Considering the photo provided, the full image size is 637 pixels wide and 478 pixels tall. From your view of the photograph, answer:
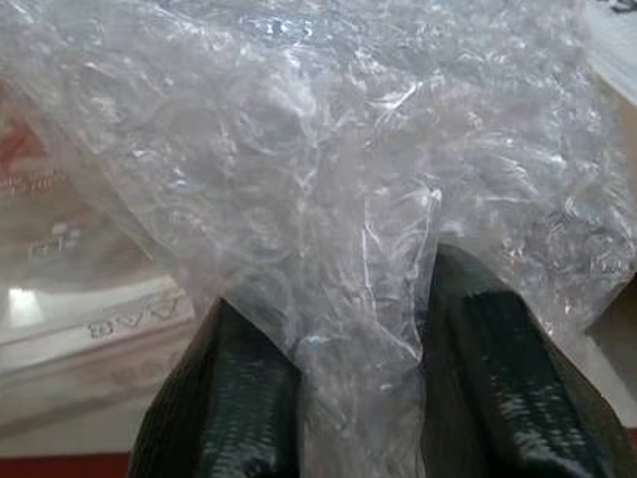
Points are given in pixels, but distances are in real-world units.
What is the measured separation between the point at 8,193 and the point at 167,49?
0.475 feet

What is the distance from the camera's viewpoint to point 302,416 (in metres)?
0.067

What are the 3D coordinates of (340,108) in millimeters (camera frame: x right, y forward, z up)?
(3, 92, 19)

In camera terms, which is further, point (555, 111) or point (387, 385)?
point (555, 111)

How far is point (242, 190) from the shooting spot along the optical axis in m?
0.085

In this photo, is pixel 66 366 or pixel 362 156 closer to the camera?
pixel 362 156

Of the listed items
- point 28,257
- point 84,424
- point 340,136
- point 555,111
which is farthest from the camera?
point 28,257

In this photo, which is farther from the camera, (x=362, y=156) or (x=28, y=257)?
(x=28, y=257)

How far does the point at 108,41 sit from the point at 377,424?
0.067 m

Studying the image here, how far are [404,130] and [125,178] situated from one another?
4.2cm

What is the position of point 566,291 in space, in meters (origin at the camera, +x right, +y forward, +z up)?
(0.042, 0.110, -0.009)

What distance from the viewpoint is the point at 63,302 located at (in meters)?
0.168

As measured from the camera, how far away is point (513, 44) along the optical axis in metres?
0.155

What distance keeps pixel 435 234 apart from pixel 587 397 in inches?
1.17

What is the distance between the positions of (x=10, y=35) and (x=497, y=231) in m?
0.080

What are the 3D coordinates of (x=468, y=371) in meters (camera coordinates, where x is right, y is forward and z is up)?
(0.015, 0.066, -0.014)

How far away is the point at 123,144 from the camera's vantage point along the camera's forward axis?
90mm

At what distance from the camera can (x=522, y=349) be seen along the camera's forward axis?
0.216 feet

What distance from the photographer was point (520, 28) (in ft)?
0.545

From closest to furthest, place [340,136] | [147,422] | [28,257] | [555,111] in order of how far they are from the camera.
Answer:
[147,422], [340,136], [555,111], [28,257]

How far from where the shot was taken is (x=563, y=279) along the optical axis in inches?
4.27

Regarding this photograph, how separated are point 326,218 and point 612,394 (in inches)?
3.24

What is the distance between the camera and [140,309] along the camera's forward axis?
6.44 inches
